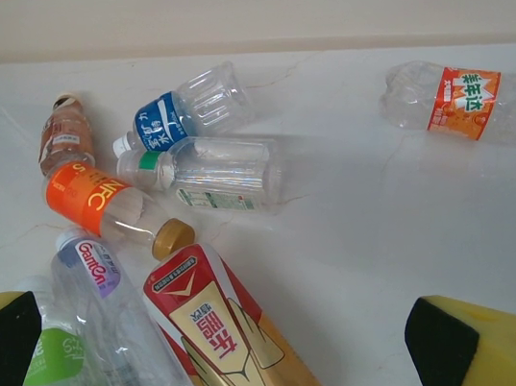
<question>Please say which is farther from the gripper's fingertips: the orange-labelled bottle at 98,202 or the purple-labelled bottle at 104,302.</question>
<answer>the orange-labelled bottle</answer>
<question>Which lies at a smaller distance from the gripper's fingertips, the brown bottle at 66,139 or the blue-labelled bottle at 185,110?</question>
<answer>the blue-labelled bottle</answer>
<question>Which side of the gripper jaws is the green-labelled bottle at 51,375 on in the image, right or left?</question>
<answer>left</answer>
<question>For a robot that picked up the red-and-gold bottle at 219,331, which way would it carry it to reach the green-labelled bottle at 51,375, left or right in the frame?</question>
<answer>left</answer>
